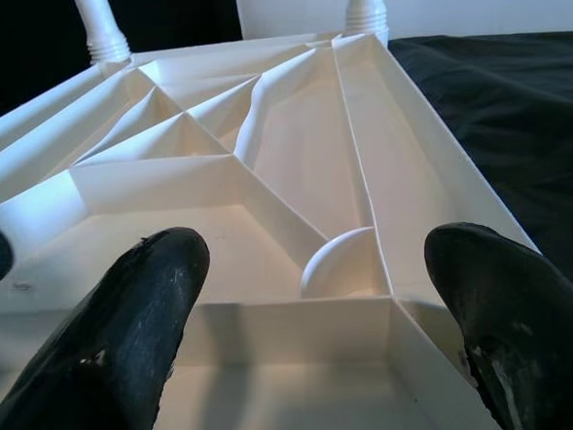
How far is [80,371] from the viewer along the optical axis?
0.058 metres

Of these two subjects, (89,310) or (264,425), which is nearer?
(89,310)

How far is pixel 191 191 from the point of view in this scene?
0.621ft

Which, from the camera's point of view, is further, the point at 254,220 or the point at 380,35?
the point at 380,35

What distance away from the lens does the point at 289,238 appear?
151mm

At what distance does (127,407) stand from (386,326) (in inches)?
2.88

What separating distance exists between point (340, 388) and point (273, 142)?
5.81 inches

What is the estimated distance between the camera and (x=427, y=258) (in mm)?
99

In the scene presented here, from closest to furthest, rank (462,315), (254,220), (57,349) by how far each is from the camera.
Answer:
(57,349) → (462,315) → (254,220)

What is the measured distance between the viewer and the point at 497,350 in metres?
0.069

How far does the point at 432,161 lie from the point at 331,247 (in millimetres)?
105

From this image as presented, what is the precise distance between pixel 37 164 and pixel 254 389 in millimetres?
193

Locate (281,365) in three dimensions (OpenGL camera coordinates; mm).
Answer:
(-2, -49, -129)

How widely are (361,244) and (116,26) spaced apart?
384 millimetres

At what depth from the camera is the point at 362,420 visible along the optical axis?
11.2cm

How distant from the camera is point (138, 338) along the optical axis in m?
0.067

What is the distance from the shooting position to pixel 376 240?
130mm

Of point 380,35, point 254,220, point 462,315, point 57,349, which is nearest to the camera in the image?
point 57,349

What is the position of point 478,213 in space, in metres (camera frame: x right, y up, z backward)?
(0.079, 0.001, -0.162)

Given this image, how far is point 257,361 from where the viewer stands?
0.424 feet

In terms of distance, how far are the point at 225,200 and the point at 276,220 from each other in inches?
1.62

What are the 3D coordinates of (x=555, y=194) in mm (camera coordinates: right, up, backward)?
(124, 10, -181)

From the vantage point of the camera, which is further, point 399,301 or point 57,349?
point 399,301
